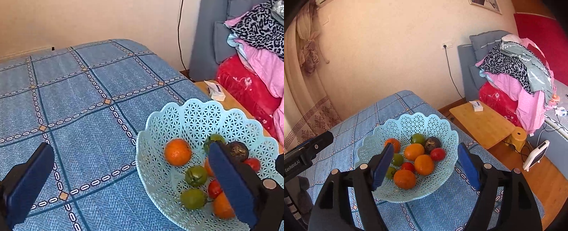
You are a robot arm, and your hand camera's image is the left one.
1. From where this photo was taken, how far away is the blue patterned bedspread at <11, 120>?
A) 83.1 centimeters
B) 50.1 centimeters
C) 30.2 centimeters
C
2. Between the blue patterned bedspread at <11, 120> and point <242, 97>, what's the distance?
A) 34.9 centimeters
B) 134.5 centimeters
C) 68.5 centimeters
B
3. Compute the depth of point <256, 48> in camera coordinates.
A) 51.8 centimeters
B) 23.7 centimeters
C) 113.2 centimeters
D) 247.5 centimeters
C
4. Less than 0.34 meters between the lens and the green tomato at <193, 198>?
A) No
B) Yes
B
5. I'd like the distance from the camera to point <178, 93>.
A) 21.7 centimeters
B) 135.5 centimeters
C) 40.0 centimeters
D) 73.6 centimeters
C
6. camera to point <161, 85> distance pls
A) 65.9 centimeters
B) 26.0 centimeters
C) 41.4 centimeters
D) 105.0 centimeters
C
